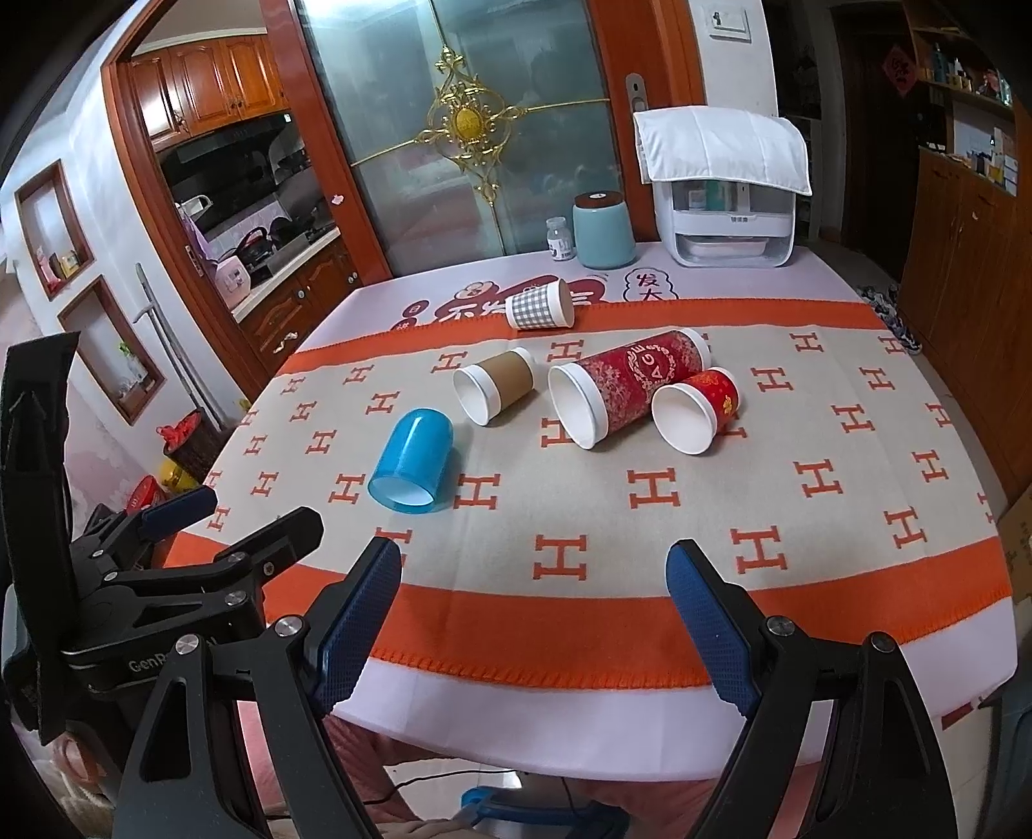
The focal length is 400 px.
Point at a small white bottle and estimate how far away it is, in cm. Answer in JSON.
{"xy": [560, 240], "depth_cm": 72.1}
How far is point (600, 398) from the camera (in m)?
0.354
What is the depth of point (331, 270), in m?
1.770
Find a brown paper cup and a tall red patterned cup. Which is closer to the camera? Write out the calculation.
Brown paper cup: pixel (489, 386), depth ≈ 42.0 cm
Tall red patterned cup: pixel (604, 392), depth ≈ 35.6 cm
Comparison: 35.6 < 42.0
Closer: tall red patterned cup
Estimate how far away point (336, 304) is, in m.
1.823
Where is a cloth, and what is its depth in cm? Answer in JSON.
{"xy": [693, 141], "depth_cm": 45.3}
